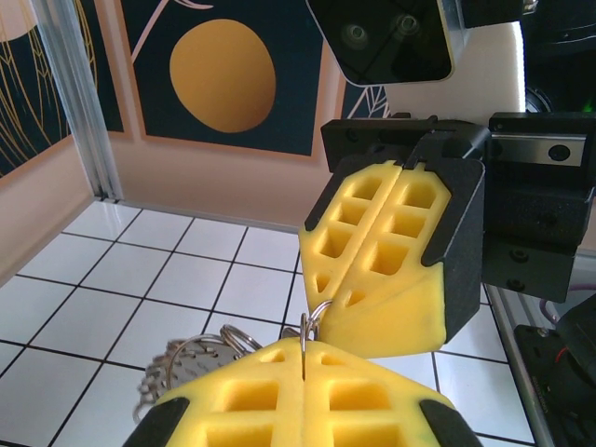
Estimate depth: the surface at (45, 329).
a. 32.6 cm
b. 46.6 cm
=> b
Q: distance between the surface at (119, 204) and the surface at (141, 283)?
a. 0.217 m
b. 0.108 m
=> a
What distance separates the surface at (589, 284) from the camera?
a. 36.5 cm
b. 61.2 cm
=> b
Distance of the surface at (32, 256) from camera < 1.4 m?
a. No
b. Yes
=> b
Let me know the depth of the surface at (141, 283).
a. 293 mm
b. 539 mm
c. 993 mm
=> b
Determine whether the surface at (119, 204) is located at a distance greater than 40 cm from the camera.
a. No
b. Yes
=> b
